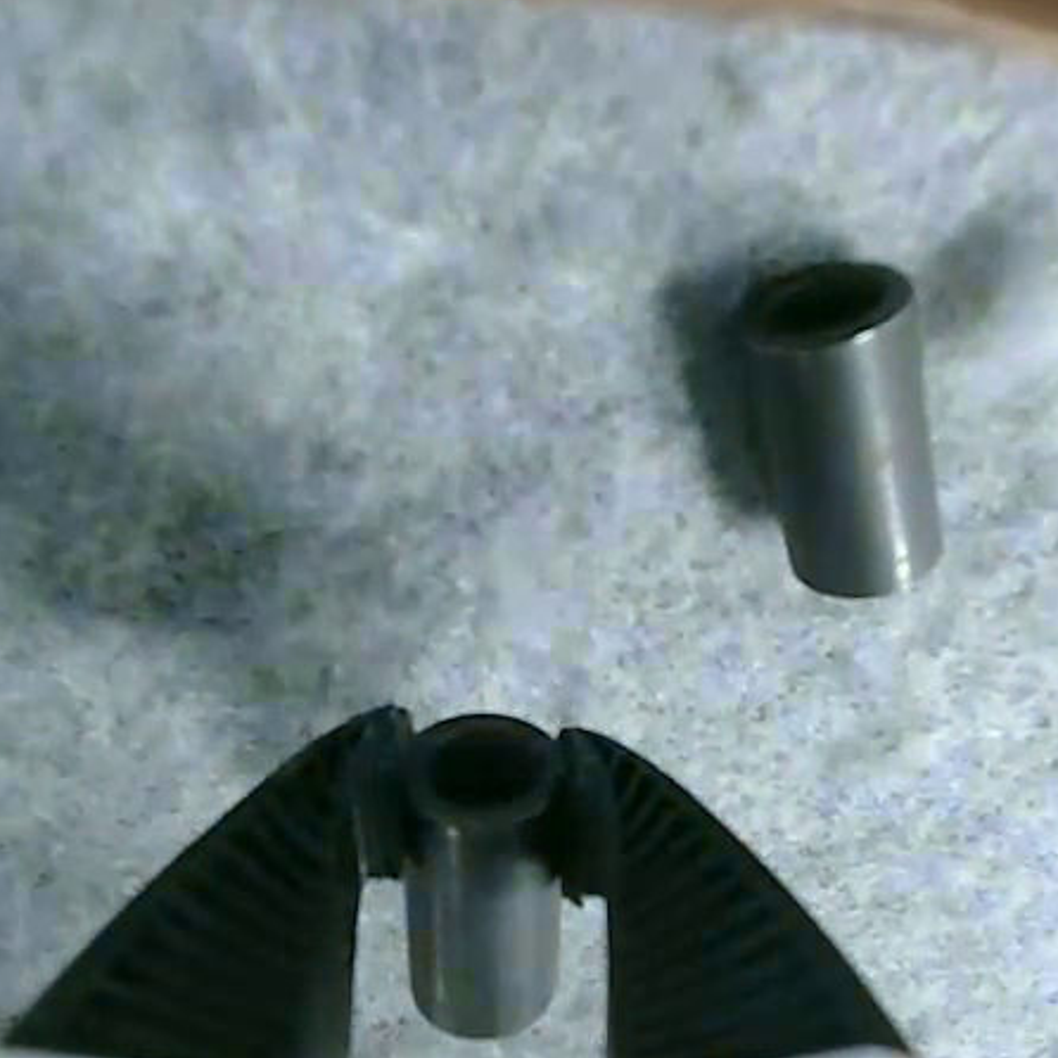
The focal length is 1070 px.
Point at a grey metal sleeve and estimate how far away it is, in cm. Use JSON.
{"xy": [831, 330], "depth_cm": 10.8}
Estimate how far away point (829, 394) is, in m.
0.109
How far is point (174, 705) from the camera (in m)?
0.143
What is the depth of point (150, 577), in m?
0.131
